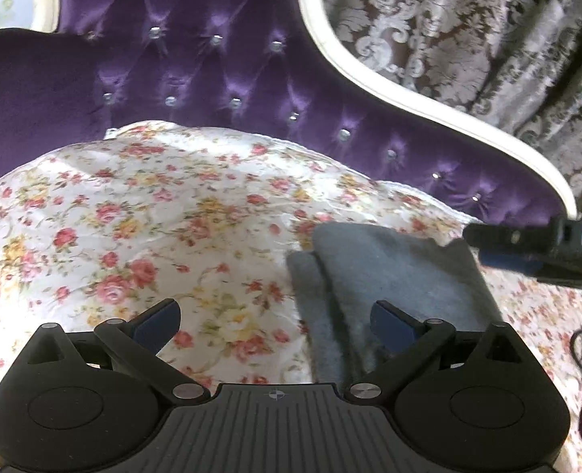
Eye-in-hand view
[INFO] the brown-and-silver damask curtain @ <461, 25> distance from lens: 0.36 meters.
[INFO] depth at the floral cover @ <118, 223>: 0.23 meters.
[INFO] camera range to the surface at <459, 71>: 0.41 meters.
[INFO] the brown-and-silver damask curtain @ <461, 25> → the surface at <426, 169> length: 0.28 meters.
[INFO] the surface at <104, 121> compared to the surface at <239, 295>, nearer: The surface at <239, 295>.
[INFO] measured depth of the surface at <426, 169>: 0.48 meters.
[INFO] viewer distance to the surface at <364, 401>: 0.06 meters.
